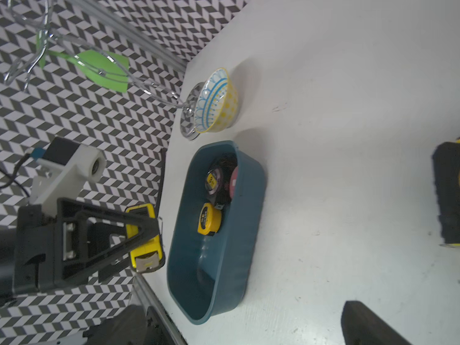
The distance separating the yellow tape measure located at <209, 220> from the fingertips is ten inches.
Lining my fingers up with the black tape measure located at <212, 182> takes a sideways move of one inch to the left.
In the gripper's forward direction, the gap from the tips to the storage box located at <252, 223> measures seven inches.
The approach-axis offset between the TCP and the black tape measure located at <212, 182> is ten inches.
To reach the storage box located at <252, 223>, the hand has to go right.
